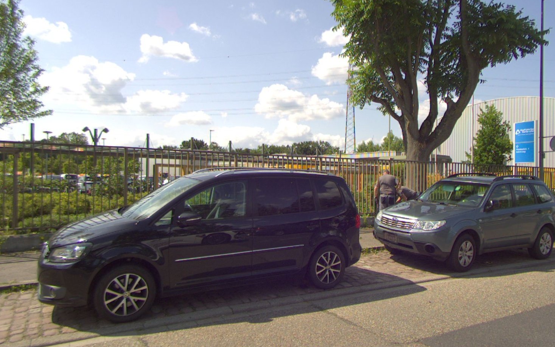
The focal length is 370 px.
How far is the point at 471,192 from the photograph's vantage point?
8943 mm

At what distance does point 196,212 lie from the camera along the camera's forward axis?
14.6 feet

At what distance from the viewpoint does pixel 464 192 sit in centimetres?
823

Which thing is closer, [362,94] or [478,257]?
[478,257]

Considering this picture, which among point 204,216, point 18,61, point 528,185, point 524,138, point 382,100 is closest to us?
point 204,216

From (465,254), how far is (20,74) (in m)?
9.46

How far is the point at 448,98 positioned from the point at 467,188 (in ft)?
17.7

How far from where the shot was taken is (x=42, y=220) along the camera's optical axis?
835cm

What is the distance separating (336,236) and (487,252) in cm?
407

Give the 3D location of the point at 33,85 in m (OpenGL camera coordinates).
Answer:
(-5.36, 1.85, -8.34)

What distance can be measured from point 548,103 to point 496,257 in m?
34.6

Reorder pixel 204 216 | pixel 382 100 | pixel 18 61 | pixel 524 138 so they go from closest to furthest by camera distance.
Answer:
pixel 204 216 < pixel 18 61 < pixel 382 100 < pixel 524 138

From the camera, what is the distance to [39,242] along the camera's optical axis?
277 inches

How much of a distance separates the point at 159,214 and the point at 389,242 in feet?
16.4

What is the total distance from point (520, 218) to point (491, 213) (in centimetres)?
98

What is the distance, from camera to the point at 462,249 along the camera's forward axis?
6.52 metres

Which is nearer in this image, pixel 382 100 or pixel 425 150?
pixel 425 150

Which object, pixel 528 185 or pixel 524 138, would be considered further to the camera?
pixel 524 138

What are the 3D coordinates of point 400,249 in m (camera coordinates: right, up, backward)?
(2.58, -1.54, -7.72)

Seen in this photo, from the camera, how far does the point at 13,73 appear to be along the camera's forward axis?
7.85 metres

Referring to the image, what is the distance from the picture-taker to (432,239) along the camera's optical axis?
20.8 feet

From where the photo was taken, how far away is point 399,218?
22.4 ft

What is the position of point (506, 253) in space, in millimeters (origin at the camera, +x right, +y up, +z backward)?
(4696, -1574, -7497)
